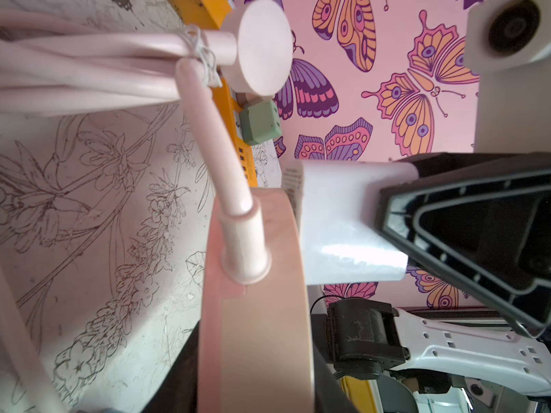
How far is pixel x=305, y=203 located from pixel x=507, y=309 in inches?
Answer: Just about 3.7 inches.
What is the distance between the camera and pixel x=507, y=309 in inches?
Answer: I'd estimate 4.1 inches.
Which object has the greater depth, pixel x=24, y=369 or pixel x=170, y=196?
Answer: Farther: pixel x=170, y=196
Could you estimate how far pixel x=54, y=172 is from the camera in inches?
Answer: It's roughly 4.4 inches from the lens.
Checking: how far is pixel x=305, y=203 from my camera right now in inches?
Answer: 3.4 inches.
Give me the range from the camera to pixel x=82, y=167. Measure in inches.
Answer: Pixel x=82, y=167 sits about 5.0 inches away.
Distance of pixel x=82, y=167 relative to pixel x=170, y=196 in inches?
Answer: Straight line: 2.8 inches.
